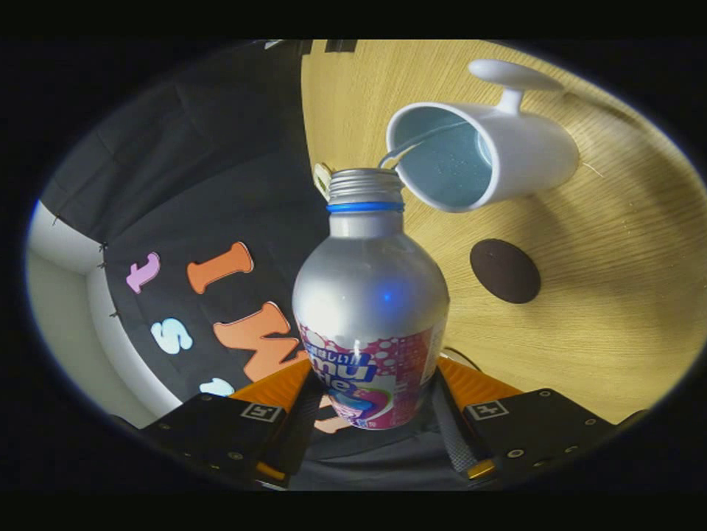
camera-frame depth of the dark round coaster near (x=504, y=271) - 20.5 centimetres
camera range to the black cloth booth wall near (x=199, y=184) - 72.6 centimetres
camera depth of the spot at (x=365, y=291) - 7.7 centimetres
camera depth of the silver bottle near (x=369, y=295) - 7.6 centimetres
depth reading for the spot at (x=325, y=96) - 34.3 centimetres
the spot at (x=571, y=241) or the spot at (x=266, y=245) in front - the spot at (x=571, y=241)
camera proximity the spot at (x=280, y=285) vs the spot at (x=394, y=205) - the spot at (x=394, y=205)
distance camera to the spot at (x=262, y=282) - 73.1 centimetres
